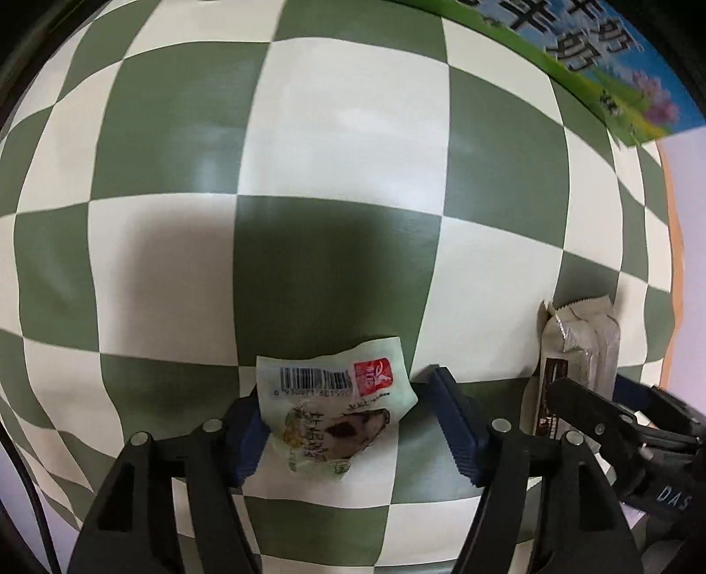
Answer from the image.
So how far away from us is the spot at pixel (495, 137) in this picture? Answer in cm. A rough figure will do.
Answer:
9 centimeters, roughly.
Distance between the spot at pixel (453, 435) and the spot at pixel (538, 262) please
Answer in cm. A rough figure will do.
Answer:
My estimate is 9 centimeters.
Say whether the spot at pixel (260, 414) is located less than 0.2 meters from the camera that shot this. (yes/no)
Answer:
yes
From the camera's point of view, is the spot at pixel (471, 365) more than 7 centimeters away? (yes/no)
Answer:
yes
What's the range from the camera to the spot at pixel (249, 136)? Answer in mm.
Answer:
75 millimeters, roughly.
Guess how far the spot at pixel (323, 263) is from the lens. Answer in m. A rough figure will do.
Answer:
It's 0.09 meters away.
